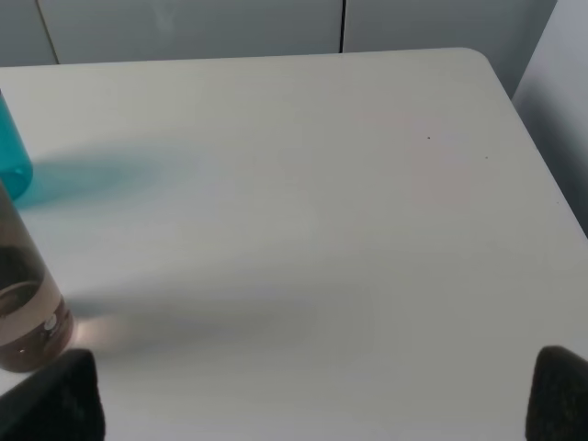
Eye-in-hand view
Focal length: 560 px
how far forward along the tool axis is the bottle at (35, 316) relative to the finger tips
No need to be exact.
211 mm
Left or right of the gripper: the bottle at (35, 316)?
left
